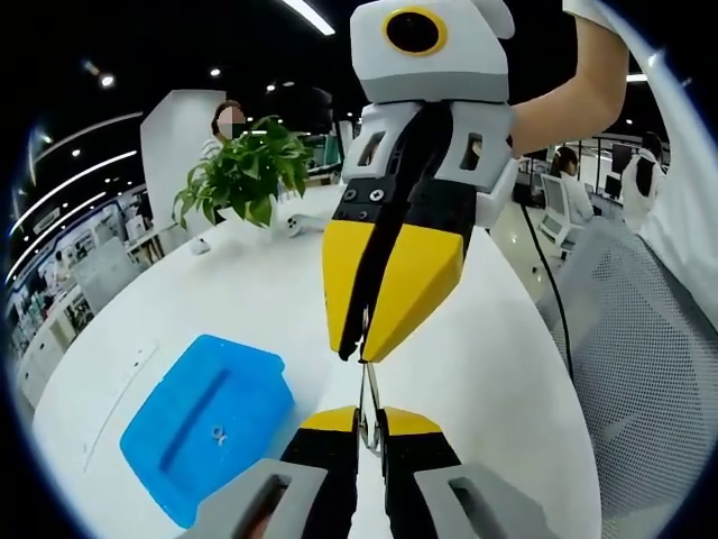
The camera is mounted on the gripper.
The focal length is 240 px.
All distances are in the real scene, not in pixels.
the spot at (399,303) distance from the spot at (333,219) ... 0.043 m
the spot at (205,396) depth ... 0.191 m
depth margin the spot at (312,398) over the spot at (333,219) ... 0.115 m
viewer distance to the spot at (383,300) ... 0.072 m
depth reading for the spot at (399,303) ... 0.070 m
